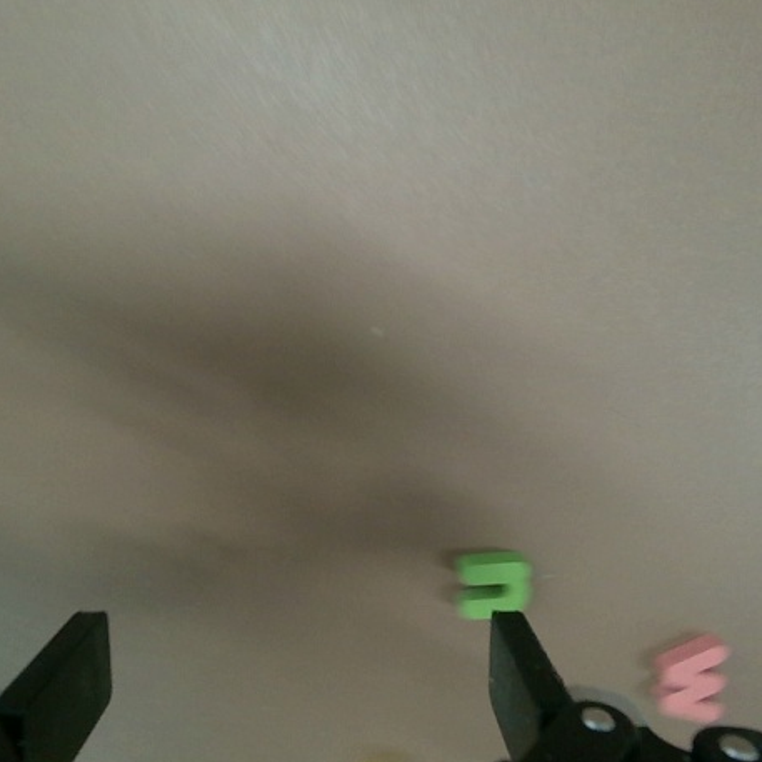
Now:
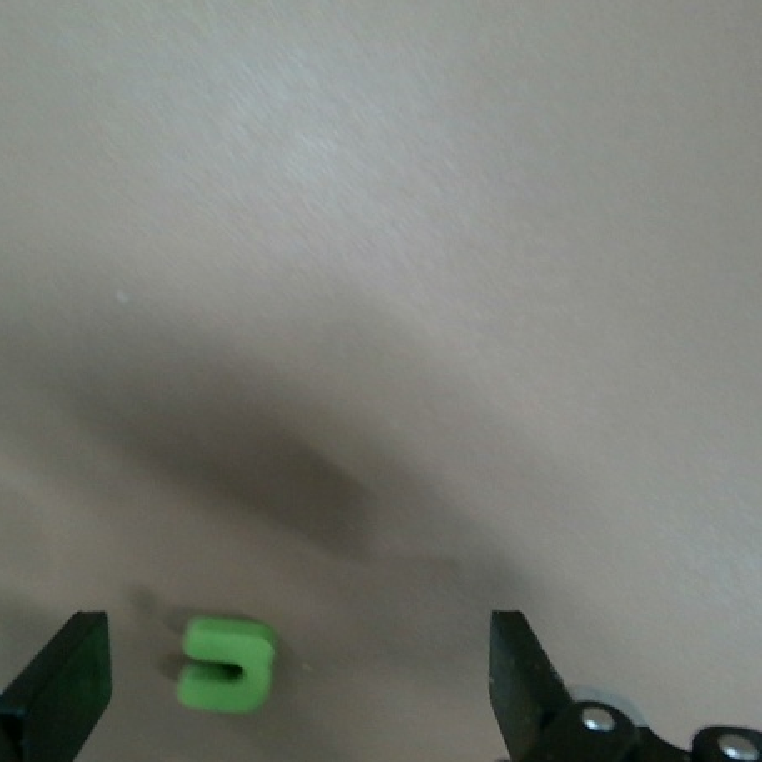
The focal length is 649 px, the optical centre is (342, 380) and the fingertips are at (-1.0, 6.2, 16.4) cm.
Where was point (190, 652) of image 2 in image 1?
[467, 581]
